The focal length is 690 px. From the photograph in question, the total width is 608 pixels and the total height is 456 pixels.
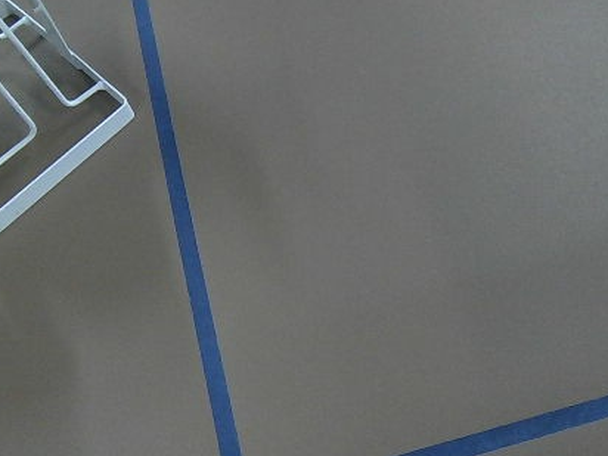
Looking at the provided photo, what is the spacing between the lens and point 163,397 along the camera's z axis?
0.35 meters

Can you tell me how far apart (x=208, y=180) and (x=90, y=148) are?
7.4 centimetres

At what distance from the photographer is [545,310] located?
0.34 meters

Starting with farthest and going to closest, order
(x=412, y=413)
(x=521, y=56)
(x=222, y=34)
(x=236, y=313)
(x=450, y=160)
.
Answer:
(x=222, y=34), (x=521, y=56), (x=450, y=160), (x=236, y=313), (x=412, y=413)

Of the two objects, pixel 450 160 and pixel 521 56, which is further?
pixel 521 56

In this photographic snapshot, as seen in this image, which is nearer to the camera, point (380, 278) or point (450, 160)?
point (380, 278)

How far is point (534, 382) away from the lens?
0.33 meters

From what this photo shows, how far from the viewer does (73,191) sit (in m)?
0.41

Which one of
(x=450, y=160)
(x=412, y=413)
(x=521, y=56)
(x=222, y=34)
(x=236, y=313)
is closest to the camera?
(x=412, y=413)

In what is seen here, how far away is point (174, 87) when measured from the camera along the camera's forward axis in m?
0.43

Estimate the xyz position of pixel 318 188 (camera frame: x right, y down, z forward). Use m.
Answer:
(0.008, -0.022, 0.391)

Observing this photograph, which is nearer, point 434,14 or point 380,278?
point 380,278

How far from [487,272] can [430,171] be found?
6.8 cm

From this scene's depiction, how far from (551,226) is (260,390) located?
17.7cm

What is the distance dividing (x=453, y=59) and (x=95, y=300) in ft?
0.83

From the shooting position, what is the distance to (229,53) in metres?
0.44

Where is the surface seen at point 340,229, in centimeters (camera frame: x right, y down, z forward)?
(2.0, 0.1, 37.8)

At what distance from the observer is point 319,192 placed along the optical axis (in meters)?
0.39

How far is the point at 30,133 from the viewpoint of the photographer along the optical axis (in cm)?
41.4

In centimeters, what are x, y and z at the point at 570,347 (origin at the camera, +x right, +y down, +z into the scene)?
(13.3, 6.0, 33.5)

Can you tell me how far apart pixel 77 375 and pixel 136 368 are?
1.22 inches

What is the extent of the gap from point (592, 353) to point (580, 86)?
0.16 meters

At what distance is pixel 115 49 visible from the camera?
1.472 feet
